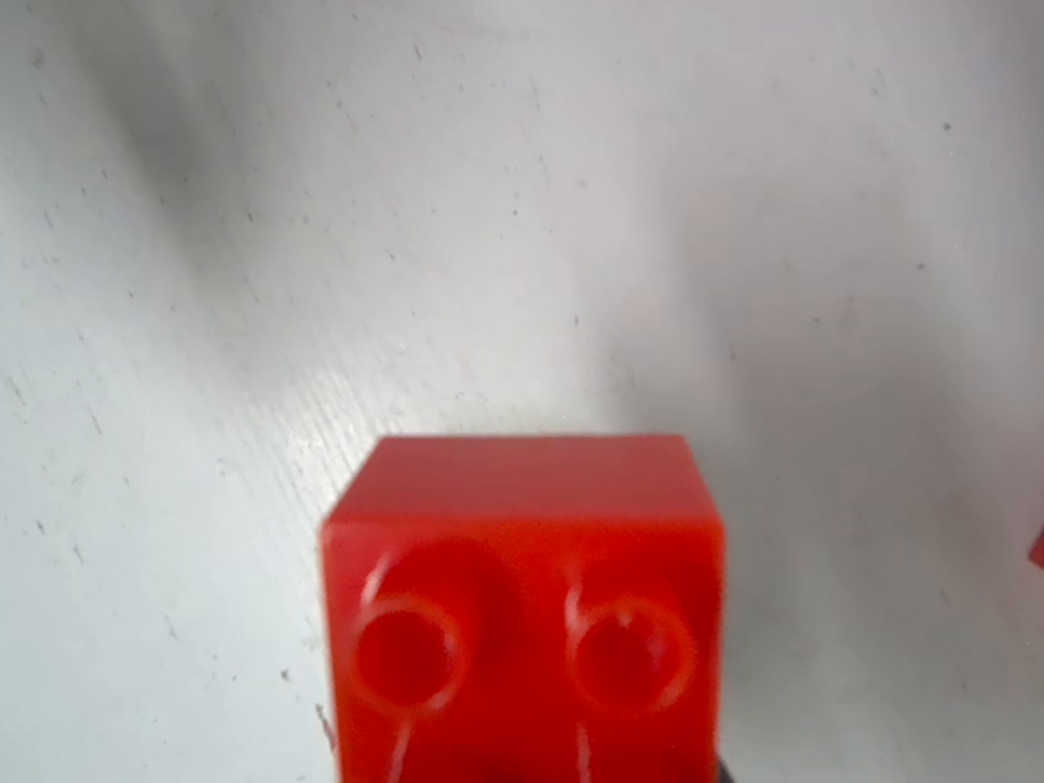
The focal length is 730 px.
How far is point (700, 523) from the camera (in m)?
0.060
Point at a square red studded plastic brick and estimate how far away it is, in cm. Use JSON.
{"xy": [525, 559], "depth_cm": 6.0}
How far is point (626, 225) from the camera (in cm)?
13.6
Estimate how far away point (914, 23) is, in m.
0.126
